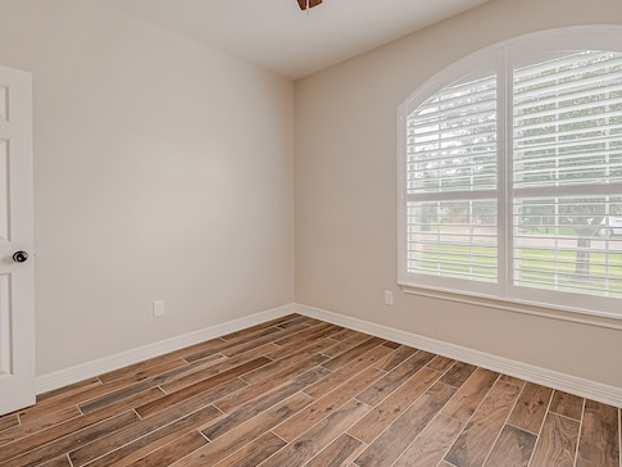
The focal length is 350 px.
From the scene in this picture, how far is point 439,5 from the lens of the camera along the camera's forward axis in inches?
99.2

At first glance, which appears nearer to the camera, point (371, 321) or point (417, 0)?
point (417, 0)

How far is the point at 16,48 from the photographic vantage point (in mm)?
2140

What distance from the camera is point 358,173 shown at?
3.41 meters

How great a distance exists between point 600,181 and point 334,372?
7.08ft

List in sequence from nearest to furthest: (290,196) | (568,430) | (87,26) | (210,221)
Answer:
(568,430), (87,26), (210,221), (290,196)

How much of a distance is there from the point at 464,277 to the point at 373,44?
7.26 feet

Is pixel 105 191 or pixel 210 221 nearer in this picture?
pixel 105 191

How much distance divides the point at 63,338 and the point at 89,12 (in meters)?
2.34

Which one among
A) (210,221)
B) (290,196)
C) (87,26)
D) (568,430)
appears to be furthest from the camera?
(290,196)

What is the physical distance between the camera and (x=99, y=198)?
2540 mm

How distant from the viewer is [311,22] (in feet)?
8.97

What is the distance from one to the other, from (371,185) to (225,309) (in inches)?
73.9

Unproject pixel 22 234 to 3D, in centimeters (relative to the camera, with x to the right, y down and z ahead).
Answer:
(-179, 0, 211)

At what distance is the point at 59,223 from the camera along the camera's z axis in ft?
7.75

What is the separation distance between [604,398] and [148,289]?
10.7ft

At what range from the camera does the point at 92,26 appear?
2441 mm

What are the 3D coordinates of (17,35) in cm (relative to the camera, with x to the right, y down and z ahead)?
(-189, -128, 214)

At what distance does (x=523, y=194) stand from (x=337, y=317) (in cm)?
209

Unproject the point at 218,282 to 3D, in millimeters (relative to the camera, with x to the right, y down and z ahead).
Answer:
(-897, 471, 3365)

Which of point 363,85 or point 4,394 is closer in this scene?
point 4,394

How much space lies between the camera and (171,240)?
9.79 ft

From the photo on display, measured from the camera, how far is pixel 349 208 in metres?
3.52
